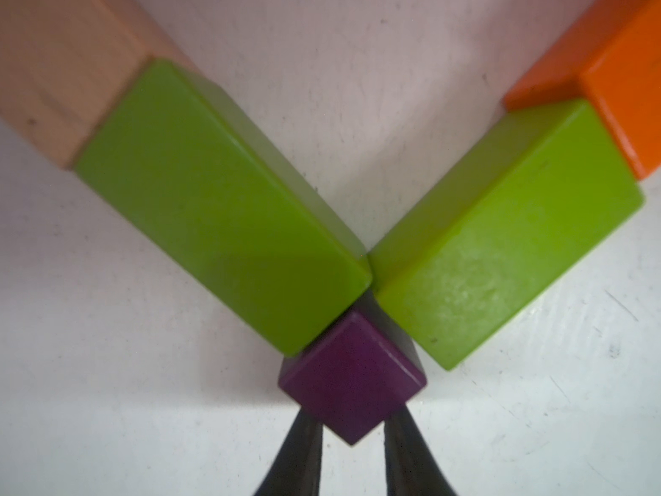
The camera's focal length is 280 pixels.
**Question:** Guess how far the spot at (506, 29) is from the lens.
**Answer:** ~7.3 cm.

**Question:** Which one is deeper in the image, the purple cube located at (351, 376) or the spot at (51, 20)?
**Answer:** The purple cube located at (351, 376).

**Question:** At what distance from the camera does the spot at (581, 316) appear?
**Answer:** ~9.9 cm.

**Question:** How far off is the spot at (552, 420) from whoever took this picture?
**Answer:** ~11.3 cm.

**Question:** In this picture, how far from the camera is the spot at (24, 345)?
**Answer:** ~10.6 cm.

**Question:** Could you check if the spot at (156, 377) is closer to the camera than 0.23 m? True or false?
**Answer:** True.

